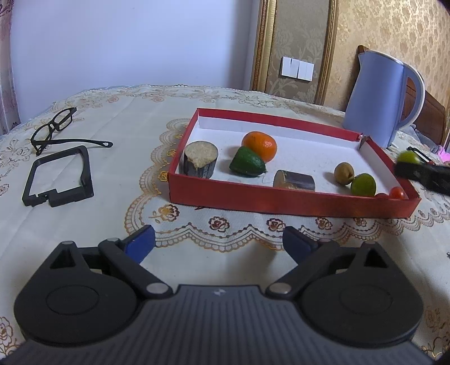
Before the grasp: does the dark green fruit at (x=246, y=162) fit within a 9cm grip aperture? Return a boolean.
true
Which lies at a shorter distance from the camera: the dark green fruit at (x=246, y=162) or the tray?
the dark green fruit
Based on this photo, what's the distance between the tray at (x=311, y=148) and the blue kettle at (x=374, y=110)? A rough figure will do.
24cm
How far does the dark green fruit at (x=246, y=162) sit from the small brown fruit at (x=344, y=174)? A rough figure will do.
13cm
